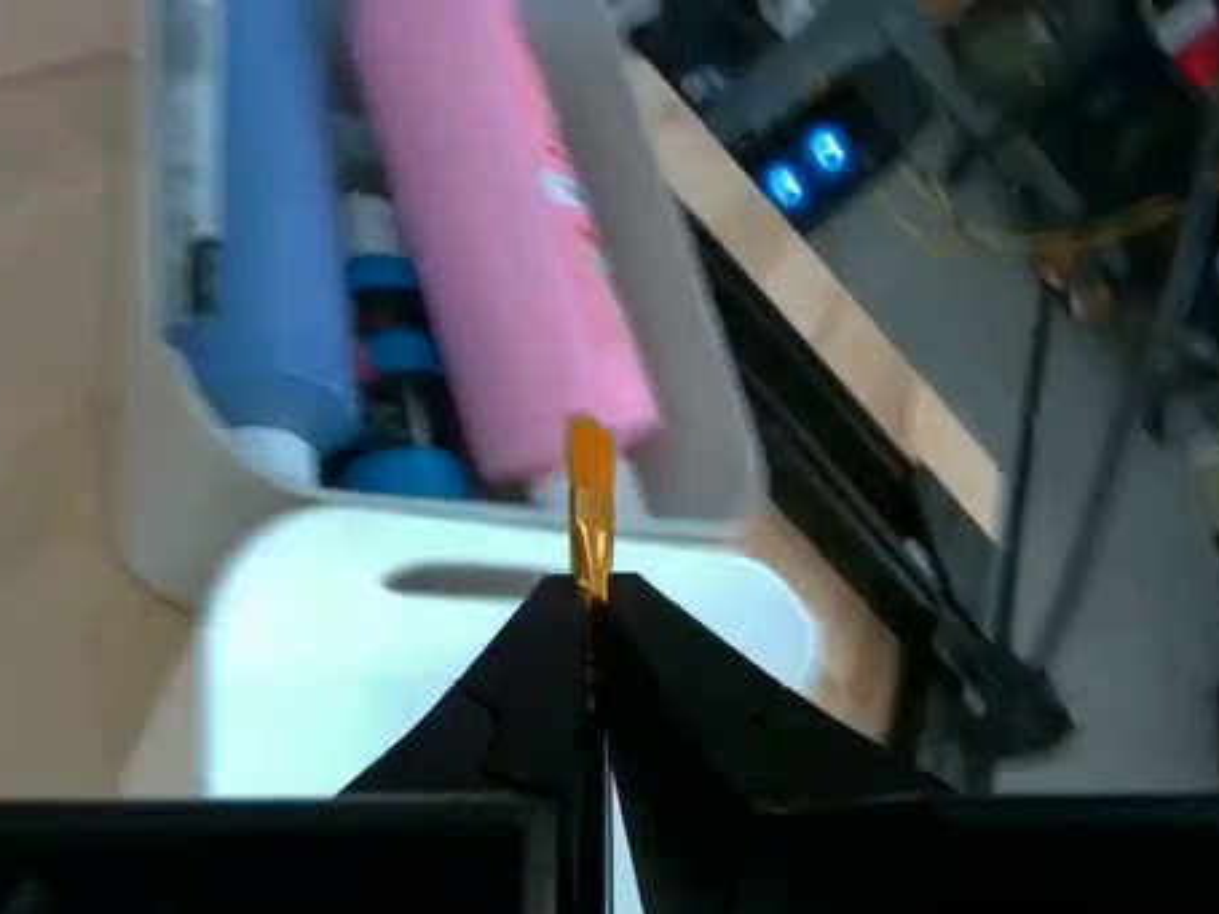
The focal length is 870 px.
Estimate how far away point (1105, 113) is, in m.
3.475
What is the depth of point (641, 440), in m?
0.226
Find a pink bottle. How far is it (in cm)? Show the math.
Pixel: (534, 333)
Edges: (415, 261), (587, 209)
Span in pixels = √((587 − 415)² + (261 − 209)²) = 180 px
Actual span ≈ 4.7 cm
Distance = focal length × actual span / span in pixels = 870 × 4.7 / 180 = 22.7 cm
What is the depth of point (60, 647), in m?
0.183
